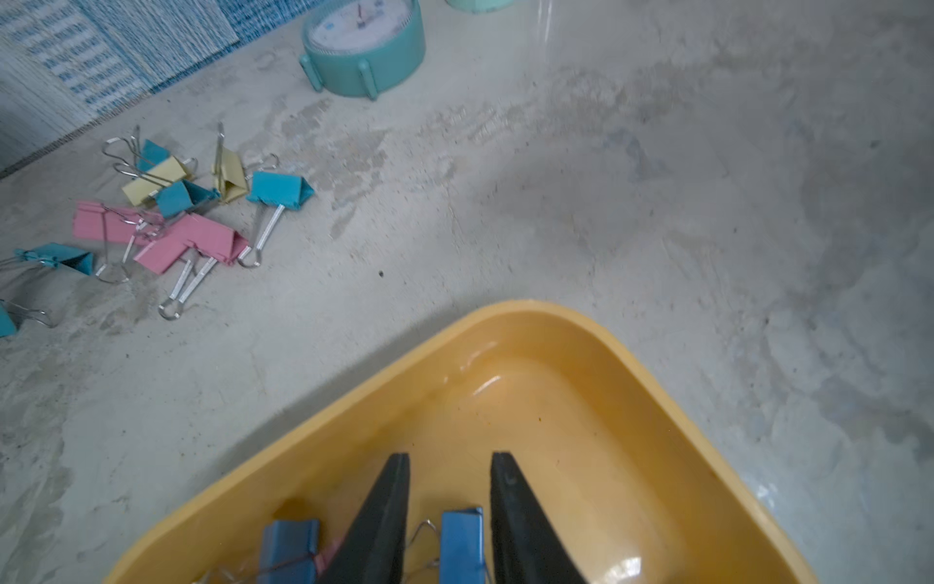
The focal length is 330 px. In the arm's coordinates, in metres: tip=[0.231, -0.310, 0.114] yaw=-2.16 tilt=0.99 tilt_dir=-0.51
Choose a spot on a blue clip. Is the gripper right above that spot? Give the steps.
Blue clip: at (461, 543)
Where the gripper would land: (473, 473)
Gap right in the picture ≈ -0.004 m
Gap up in the picture ≈ -0.025 m
Picture right, in the arm's axes = (cos(yaw), sin(yaw)) = (cos(-2.16), sin(-2.16)) = (-0.556, -0.831)
Picture up, in the arm's axes = (-sin(yaw), cos(yaw)) = (0.831, -0.556)
Move = gap right × picture right + gap up × picture up = -0.004 × (-0.556, -0.831) + (-0.025) × (0.831, -0.556) = (-0.019, 0.017) m
Target = tip + move = (0.231, -0.310) + (-0.019, 0.017) = (0.212, -0.293) m
Length of the move = √((-0.019)² + 0.017²) = 0.025 m
Lined up (within 0.02 m)? 0.025 ≥ 0.02, so no
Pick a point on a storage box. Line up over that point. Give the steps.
Storage box: at (530, 307)
Where the gripper would land: (473, 473)
Gap right in the picture ≈ 0.031 m
Gap up in the picture ≈ 0.056 m
Picture right, in the arm's axes = (cos(yaw), sin(yaw)) = (cos(-2.16), sin(-2.16)) = (-0.556, -0.831)
Picture up, in the arm's axes = (-sin(yaw), cos(yaw)) = (0.831, -0.556)
Move = gap right × picture right + gap up × picture up = 0.031 × (-0.556, -0.831) + 0.056 × (0.831, -0.556) = (0.029, -0.057) m
Target = tip + move = (0.231, -0.310) + (0.029, -0.057) = (0.260, -0.367) m
Length of the move = √(0.029² + (-0.057)²) = 0.064 m
Lined up to begin with (within 0.02 m)? 0.064 ≥ 0.02, so no
